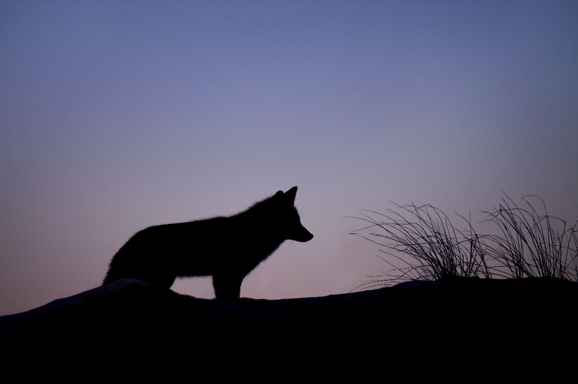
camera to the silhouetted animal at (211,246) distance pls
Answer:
I'd estimate 1.899 metres.
